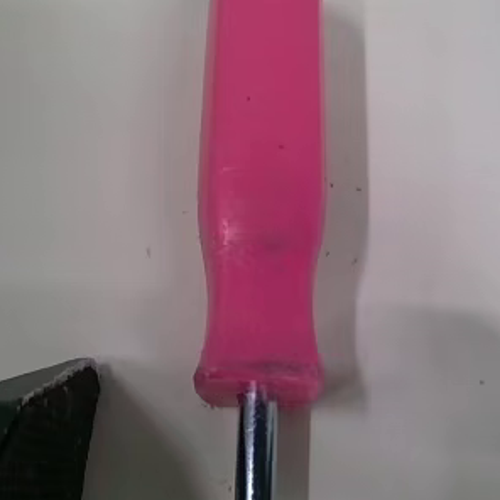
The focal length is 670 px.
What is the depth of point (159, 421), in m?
0.102
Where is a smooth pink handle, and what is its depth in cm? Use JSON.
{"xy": [260, 144], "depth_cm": 9.7}
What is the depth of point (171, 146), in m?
0.119
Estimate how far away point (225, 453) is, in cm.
10.1
